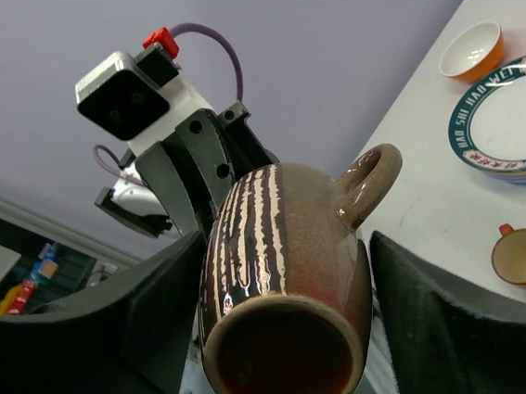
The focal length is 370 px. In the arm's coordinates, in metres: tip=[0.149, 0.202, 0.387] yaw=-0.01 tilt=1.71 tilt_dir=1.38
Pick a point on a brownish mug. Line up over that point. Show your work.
Brownish mug: pixel (286, 306)
Spot straight below the gripper: (285, 221)
Gap right in the image: about 0.020 m
Gap up in the image: about -0.056 m
Image right, in the arm's axes = (cos(yaw), sin(yaw)) = (cos(-0.01), sin(-0.01)) = (1.000, -0.010)
Image up, in the arm's axes = (-sin(yaw), cos(yaw)) = (0.010, 1.000)
Move = gap right * image right + gap up * image up = 0.020 * (1.000, -0.010) + (-0.056) * (0.010, 1.000) = (0.019, -0.056) m
Goal = tip + move = (0.149, 0.202) + (0.019, -0.056) = (0.168, 0.146) m
Distance to move = sqrt(0.019^2 + (-0.056)^2) = 0.059 m
Already lined up (within 0.02 m)? 0.059 >= 0.02, so no
